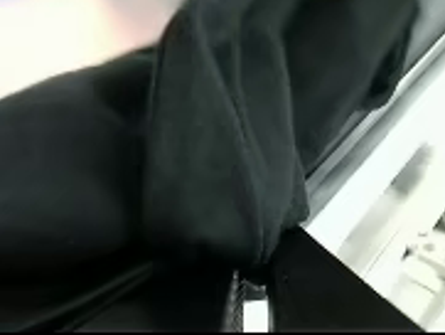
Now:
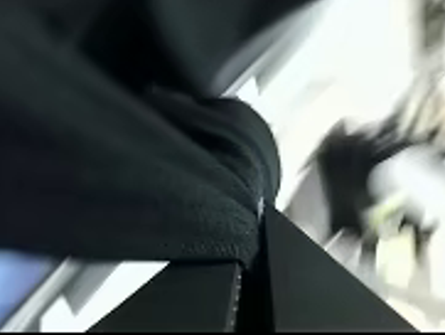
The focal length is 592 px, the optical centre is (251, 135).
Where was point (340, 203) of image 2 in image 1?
out of view
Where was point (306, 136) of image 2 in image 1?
out of view
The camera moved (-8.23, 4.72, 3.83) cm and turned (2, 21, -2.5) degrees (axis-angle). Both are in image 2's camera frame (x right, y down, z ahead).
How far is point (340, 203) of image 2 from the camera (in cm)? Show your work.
Same point in image 1: out of view, so can't triangulate
Estimated depth ≈ 72.3 cm
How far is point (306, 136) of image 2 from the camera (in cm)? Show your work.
Same point in image 1: out of view, so can't triangulate
Estimated depth ≈ 70.4 cm
